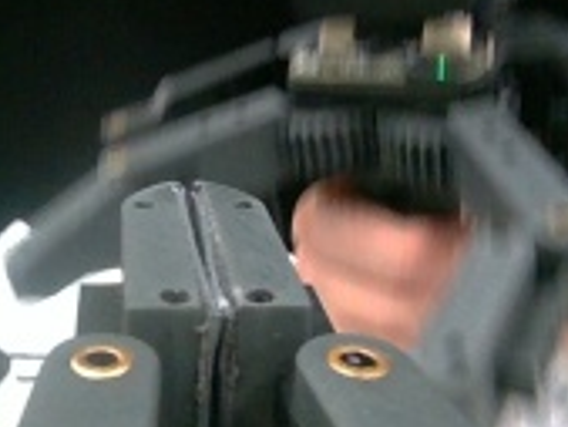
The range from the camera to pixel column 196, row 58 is 1362 millimeters.
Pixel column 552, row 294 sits 146 millimeters from the camera.
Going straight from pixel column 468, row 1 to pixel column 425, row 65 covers 16 millimeters.
